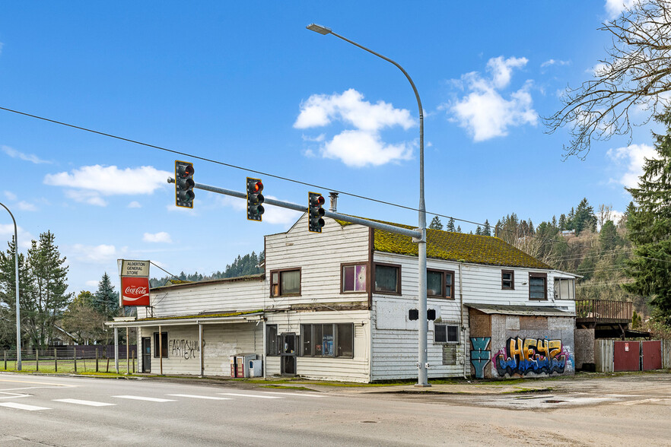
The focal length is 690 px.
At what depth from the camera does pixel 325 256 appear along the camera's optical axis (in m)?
30.1

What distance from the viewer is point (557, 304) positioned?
36.0 m

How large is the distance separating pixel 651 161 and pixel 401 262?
2741cm

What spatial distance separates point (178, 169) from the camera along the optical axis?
1778cm

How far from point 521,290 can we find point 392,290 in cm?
893

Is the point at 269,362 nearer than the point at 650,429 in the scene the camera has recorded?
No

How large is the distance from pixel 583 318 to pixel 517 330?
855cm

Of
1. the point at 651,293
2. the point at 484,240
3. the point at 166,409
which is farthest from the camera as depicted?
the point at 651,293

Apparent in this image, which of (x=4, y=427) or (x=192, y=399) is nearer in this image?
(x=4, y=427)

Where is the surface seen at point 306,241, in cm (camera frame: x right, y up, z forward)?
(-128, -81, 3103)

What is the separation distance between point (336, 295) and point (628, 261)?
79.9 feet

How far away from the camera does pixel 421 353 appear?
23594mm

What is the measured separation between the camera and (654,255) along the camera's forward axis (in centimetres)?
4312

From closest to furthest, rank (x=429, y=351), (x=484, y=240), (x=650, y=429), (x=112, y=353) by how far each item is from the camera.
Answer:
(x=650, y=429) < (x=429, y=351) < (x=484, y=240) < (x=112, y=353)

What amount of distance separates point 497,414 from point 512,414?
31 centimetres

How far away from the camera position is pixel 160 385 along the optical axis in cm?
2539

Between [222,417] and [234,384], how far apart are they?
13.8 metres

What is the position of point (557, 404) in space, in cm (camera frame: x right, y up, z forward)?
(549, -449, 1706)

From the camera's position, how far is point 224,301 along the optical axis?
115 ft

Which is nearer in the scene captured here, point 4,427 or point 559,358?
point 4,427

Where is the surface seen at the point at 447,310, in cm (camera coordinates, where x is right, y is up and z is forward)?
(504, -392, 3097)

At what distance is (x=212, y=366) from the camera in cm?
3466

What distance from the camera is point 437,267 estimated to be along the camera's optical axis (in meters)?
30.6
